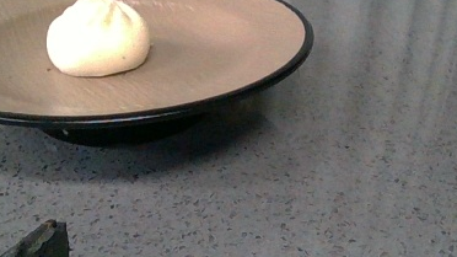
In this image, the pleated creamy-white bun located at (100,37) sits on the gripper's left.
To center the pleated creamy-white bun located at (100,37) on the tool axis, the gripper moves 2.8 inches left and 0.8 inches down.
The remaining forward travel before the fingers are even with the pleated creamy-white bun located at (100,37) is 7.0 inches.
